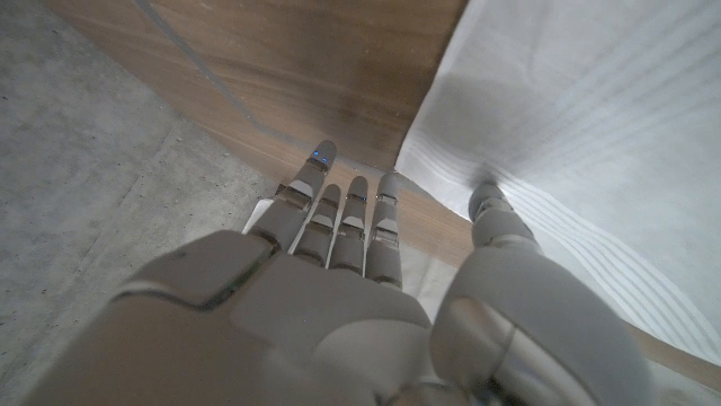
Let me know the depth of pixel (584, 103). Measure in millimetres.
It's 76 millimetres away.
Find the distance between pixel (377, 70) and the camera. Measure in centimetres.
That's 10.9 centimetres.
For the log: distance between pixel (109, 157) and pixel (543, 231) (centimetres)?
Looks like 47.9 centimetres.
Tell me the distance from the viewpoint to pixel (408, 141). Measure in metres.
Roughly 0.143 metres.
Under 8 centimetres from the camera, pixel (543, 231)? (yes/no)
no
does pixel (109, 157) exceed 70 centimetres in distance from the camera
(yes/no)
no
